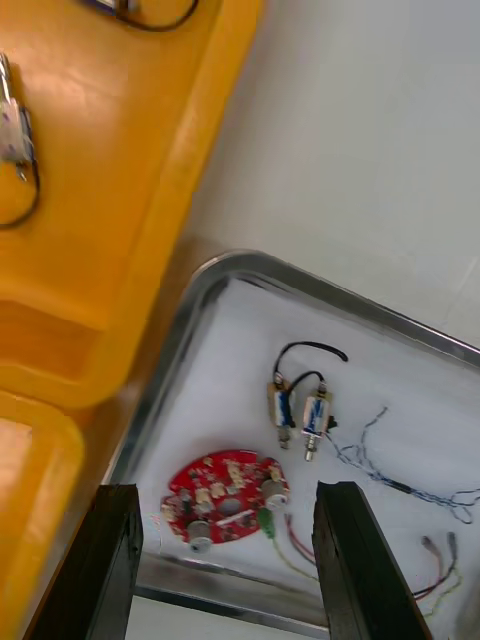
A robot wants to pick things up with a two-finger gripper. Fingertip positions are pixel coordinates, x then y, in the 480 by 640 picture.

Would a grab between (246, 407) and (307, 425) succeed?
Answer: No

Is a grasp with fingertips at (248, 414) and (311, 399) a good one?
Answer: Yes

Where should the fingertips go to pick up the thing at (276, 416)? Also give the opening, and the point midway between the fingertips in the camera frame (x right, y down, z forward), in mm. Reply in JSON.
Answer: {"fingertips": [[253, 417], [306, 408]], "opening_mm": 38, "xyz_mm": [35, 73, 278]}

